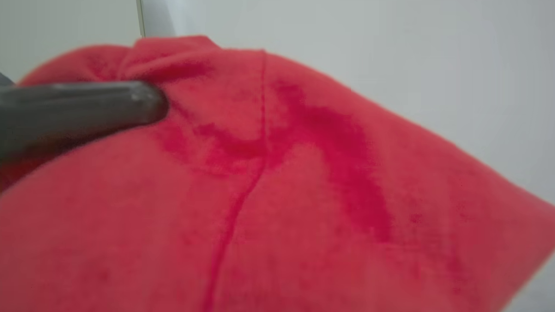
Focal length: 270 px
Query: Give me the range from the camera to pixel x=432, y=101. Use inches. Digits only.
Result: 18.1
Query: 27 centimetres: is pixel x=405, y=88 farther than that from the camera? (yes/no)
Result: Yes
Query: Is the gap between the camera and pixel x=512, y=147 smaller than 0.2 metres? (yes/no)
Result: No
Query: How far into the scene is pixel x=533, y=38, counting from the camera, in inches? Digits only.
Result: 14.1
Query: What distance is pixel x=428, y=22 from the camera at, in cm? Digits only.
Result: 43.6
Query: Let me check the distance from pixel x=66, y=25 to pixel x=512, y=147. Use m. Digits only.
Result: 0.813
